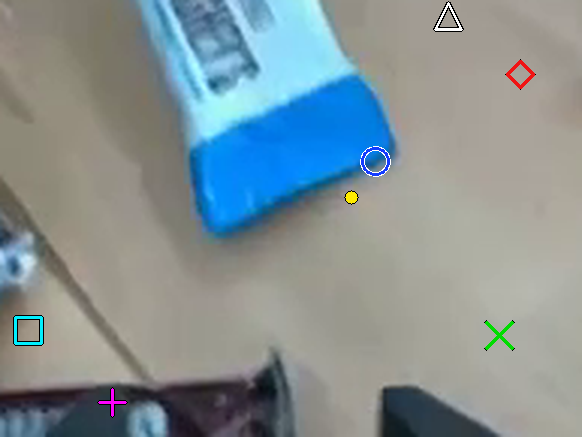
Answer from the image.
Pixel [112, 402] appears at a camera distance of 9.8 cm.
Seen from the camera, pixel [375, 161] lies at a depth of 15.9 cm.
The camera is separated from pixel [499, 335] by 14.5 cm.
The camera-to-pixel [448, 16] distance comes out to 17.2 cm.
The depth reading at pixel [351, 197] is 16.0 cm.
